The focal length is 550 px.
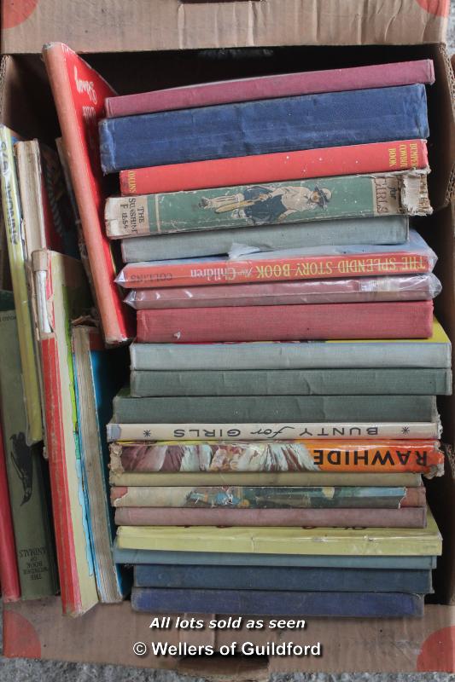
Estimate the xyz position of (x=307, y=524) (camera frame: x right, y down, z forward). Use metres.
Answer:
(0.10, 0.23, 0.68)

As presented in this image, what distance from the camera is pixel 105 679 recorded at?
966 millimetres

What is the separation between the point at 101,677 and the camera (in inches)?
38.0

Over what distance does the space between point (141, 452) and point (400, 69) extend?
523mm

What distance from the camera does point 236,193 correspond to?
619 millimetres

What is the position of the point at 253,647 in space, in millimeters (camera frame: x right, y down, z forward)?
(33, 383, 692)

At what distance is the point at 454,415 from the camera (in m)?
0.70

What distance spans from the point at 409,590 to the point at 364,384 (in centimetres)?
26

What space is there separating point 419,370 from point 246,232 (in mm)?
253

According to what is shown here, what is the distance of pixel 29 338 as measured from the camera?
2.23 feet

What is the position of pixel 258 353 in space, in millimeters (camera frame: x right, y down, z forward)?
(36, 14, 644)

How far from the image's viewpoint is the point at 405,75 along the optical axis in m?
0.60

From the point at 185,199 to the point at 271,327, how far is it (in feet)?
0.58

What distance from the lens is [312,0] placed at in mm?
633

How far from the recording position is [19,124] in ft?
2.45

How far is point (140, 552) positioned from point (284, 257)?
406 mm

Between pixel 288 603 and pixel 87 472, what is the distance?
0.30 metres

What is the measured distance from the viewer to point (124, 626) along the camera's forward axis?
27.9 inches
